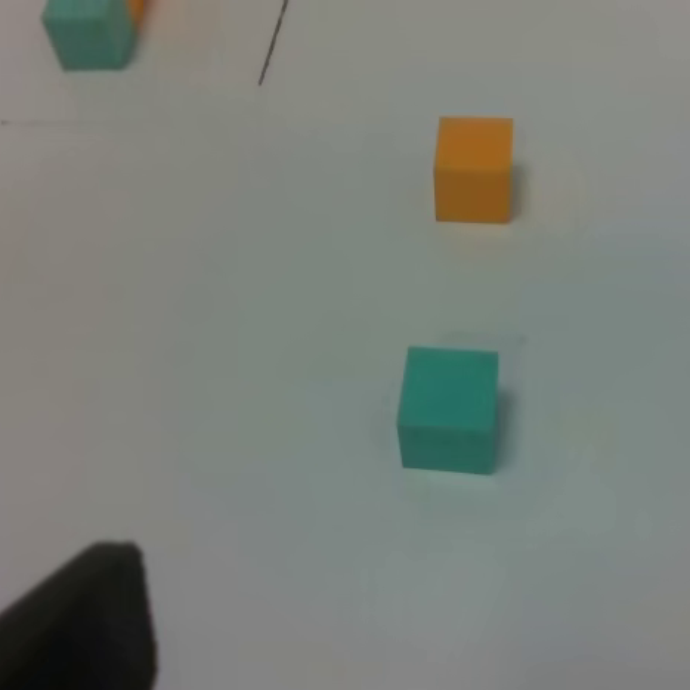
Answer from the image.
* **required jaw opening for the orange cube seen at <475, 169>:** 3.9 centimetres.
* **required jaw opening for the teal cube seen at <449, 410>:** 4.1 centimetres.
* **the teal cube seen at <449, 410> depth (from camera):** 36.9 centimetres.
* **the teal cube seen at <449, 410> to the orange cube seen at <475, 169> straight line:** 14.7 centimetres.
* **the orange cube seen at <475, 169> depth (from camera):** 45.5 centimetres.
